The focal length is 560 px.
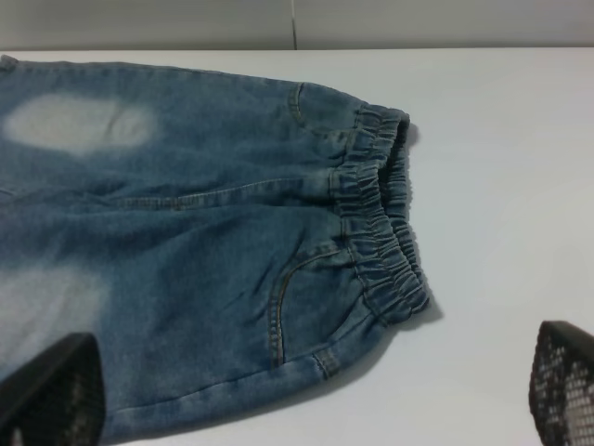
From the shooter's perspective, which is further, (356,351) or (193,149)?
(193,149)

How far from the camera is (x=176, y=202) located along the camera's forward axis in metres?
0.50

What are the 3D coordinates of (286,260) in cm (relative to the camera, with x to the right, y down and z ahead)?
(-0.9, 2.8, 43.4)

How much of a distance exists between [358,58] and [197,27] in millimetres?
201

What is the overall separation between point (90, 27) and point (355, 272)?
48.8 centimetres

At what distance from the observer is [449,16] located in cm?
64.2

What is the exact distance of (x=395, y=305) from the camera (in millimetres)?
411

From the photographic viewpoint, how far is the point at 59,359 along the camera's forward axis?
94 millimetres

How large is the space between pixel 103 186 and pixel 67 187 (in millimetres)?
34

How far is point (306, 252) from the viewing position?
0.44 metres

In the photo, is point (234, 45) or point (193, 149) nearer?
point (193, 149)

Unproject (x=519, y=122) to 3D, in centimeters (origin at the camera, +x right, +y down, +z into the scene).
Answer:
(21.5, -9.9, 55.5)

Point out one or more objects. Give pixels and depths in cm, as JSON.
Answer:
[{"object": "shorts", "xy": [213, 269], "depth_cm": 44.7}, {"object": "elastic waistband", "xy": [381, 233], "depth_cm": 45.3}]

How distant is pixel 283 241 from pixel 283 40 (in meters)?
0.34

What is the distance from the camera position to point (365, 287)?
0.42 meters

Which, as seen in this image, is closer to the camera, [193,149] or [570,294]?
[570,294]

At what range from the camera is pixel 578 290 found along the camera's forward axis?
42.4 centimetres

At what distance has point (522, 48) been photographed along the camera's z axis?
63.9 cm
